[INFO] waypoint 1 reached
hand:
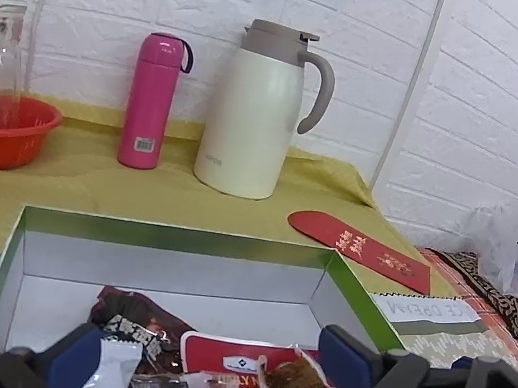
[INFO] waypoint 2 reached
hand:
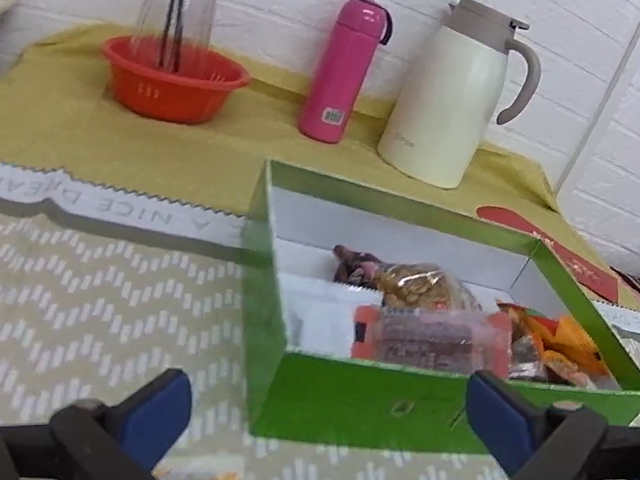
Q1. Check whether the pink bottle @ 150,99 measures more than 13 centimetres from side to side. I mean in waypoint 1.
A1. no

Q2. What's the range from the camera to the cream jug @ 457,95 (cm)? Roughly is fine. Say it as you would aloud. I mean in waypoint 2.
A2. sixty-seven centimetres

